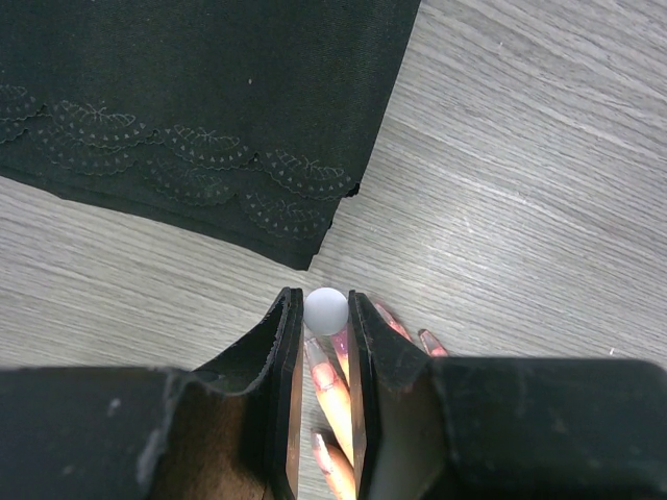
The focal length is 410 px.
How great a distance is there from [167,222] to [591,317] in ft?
0.66

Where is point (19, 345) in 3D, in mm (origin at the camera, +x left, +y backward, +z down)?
(148, -189, 44)

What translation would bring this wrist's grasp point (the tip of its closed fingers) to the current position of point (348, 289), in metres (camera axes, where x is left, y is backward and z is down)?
(-0.010, -0.036, -0.002)

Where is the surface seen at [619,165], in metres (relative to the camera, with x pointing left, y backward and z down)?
(-0.119, -0.169, -0.036)

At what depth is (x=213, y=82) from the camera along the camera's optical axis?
140 millimetres

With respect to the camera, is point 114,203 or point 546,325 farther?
point 546,325

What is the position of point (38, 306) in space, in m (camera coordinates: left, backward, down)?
(0.133, -0.182, 0.025)

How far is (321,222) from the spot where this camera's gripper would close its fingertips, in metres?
0.03

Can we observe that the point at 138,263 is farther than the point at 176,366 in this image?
No

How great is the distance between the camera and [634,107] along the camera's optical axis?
16.0cm

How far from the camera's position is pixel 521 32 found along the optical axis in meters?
0.15

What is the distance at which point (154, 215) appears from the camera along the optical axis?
0.16 metres

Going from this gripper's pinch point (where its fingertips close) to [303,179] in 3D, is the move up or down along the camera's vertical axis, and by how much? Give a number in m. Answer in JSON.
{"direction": "up", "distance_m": 0.044}

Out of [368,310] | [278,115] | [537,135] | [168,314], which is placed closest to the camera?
[368,310]

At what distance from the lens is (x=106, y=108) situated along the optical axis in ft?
0.46

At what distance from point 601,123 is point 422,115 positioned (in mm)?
73

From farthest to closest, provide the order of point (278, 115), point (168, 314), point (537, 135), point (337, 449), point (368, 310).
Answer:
point (337, 449), point (168, 314), point (537, 135), point (278, 115), point (368, 310)

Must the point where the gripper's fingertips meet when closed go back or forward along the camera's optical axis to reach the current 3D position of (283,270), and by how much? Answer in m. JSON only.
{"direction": "forward", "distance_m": 0.032}

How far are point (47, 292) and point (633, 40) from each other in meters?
0.26

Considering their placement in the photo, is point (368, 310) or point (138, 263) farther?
point (138, 263)

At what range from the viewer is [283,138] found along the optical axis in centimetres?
14.4

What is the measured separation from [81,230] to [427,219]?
0.15 m

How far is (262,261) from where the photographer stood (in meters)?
0.18

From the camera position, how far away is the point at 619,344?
206 mm

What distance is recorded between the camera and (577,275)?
0.19m

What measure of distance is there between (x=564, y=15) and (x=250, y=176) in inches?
5.03

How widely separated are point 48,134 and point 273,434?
13.7 centimetres
